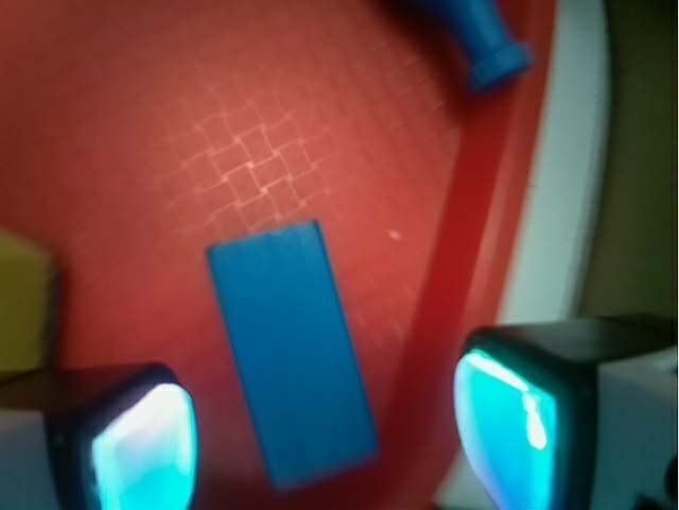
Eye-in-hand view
Operator: Camera-to-spot at pixel column 94, row 312 range in cm? A rough figure will do.
Robot: 9 centimeters
Operator: The textured red plastic tray at column 212, row 128 — depth in cm? A rough figure will do.
Robot: 10 centimeters
Operator: What is the Euclidean distance between the textured red plastic tray at column 212, row 128 and the spot at pixel column 180, row 285 in cm? A rough figure will do.
Robot: 5 centimeters
Operator: Camera distance of the spot at pixel column 249, row 122 in cm? A rough figure will do.
Robot: 10 centimeters
